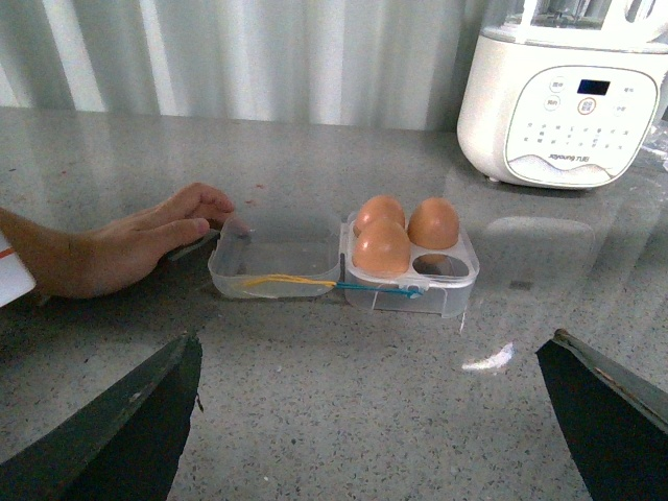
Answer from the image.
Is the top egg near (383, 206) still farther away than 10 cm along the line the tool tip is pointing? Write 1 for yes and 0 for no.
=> 1
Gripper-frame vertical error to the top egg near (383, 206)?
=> Down by 6.4 cm.
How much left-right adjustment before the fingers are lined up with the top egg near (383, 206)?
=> Right by 3.2 cm.
